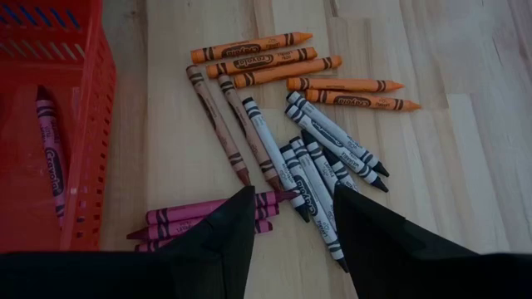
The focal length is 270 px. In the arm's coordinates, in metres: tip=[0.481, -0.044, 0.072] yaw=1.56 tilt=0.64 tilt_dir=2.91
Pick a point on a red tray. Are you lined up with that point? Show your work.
Red tray: pixel (91, 124)
Spot straight below the gripper: (271, 205)
Offset right in the picture: about -0.092 m
Offset up in the picture: about 0.034 m
Picture right, in the arm's axes = (cos(yaw), sin(yaw)) = (cos(1.56), sin(1.56)) = (0.011, 1.000)
Picture up, in the arm's axes = (-sin(yaw), cos(yaw)) = (-1.000, 0.011)
Move = offset right * picture right + offset up * picture up = -0.092 * (0.011, 1.000) + 0.034 * (-1.000, 0.011) = (-0.035, -0.092) m
Goal = tip + move = (0.481, -0.044) + (-0.035, -0.092) = (0.446, -0.136) m
Distance to move = sqrt((-0.035)^2 + (-0.092)^2) = 0.098 m
Lined up (within 0.02 m)? 0.098 >= 0.02, so no
